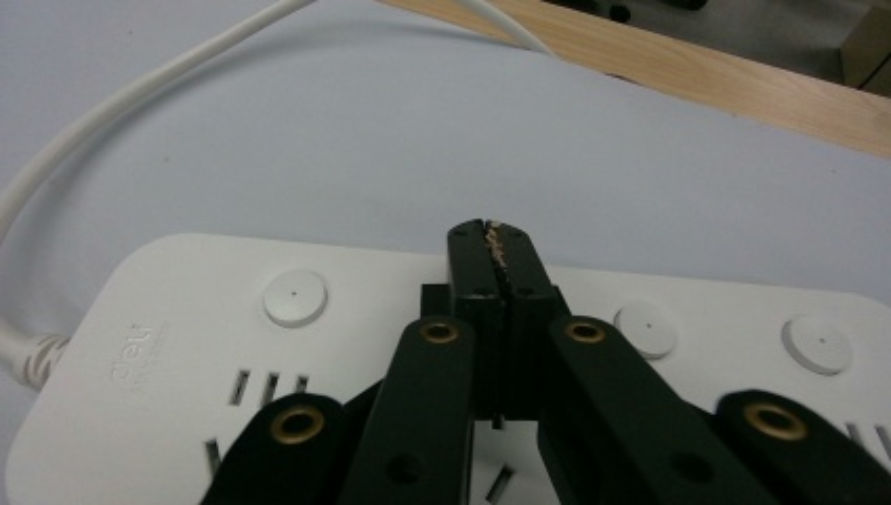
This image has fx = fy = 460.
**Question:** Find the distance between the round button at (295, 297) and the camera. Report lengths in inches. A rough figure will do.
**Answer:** 4

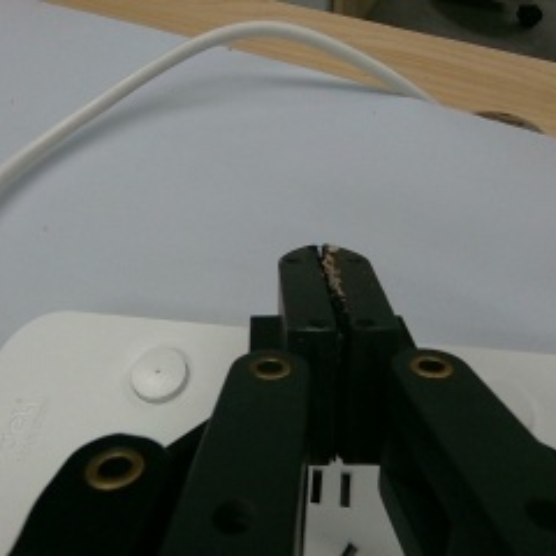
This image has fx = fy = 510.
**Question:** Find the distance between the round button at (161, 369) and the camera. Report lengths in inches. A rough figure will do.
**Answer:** 5

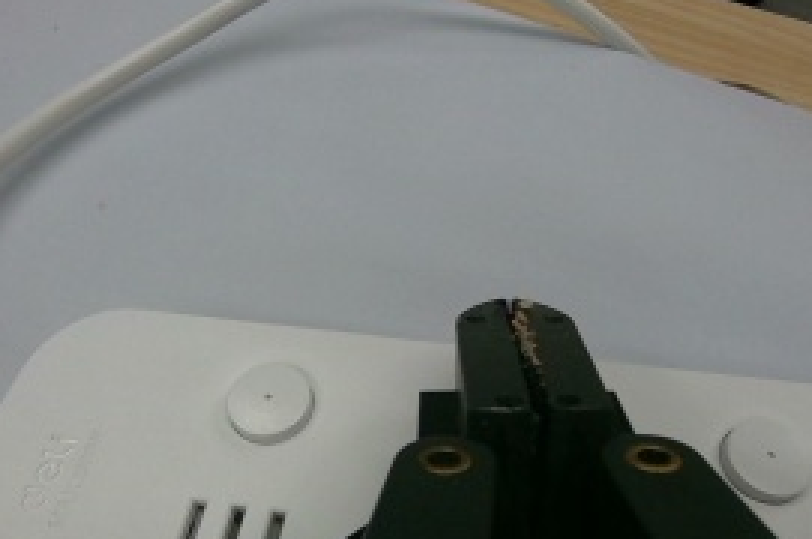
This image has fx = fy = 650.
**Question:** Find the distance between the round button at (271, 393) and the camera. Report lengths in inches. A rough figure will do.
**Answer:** 4

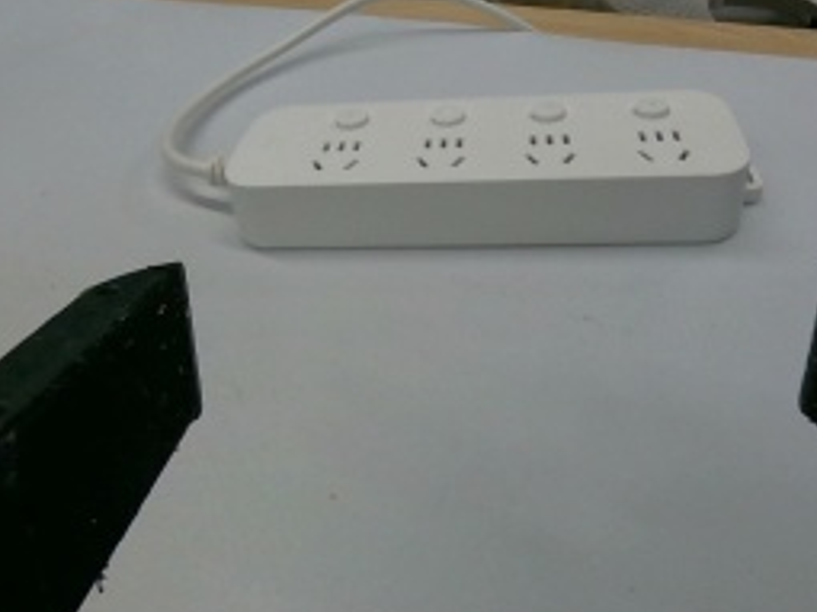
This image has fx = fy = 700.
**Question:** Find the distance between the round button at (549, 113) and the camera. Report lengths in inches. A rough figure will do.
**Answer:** 11

